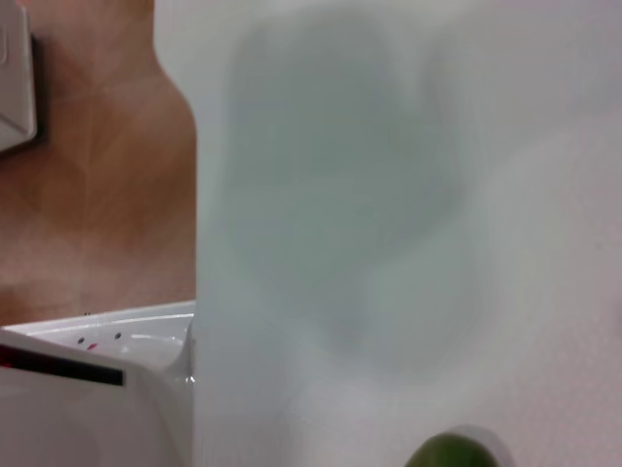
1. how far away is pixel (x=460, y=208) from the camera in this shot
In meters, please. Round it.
I'd say 0.26m.
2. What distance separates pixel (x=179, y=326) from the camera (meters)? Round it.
0.76m from the camera.
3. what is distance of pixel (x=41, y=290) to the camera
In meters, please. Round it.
The camera is 1.23m from pixel (x=41, y=290).
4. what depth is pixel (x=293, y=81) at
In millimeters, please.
Its depth is about 295mm.
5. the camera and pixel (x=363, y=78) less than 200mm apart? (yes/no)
No
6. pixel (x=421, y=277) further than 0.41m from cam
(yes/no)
No
